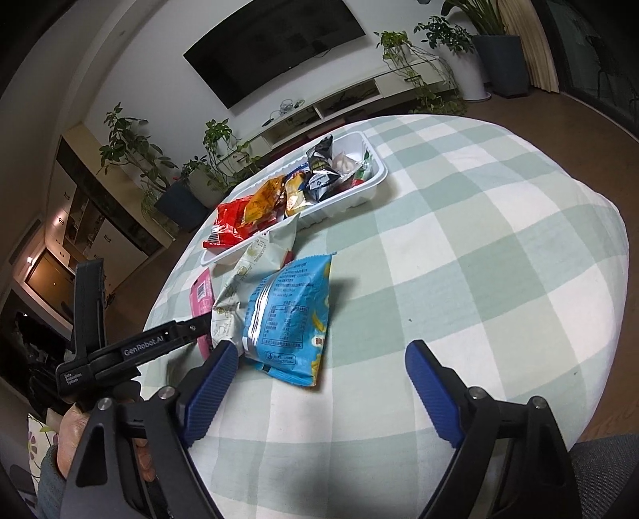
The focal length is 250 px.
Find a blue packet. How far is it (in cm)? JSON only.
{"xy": [287, 312], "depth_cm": 16.3}
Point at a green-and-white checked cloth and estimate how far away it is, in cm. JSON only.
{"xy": [482, 253], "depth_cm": 14.9}
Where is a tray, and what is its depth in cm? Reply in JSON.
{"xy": [354, 143], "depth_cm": 36.5}
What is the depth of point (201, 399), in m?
0.071
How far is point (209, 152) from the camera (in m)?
1.911
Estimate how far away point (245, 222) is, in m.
0.323
